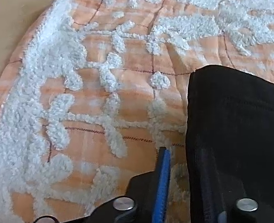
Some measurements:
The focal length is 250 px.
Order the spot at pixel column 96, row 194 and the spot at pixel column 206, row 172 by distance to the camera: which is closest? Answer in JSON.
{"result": "spot at pixel column 206, row 172"}
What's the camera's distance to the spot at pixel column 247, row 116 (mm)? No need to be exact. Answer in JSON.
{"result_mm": 142}
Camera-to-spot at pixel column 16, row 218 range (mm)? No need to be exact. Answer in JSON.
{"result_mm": 146}
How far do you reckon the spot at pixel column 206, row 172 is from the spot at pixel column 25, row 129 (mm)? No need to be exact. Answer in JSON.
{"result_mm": 148}
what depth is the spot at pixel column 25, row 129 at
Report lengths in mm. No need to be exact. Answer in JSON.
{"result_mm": 188}
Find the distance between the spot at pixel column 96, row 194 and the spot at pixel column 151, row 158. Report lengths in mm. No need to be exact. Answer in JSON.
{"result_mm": 44}
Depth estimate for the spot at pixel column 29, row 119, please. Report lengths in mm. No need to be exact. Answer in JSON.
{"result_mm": 193}
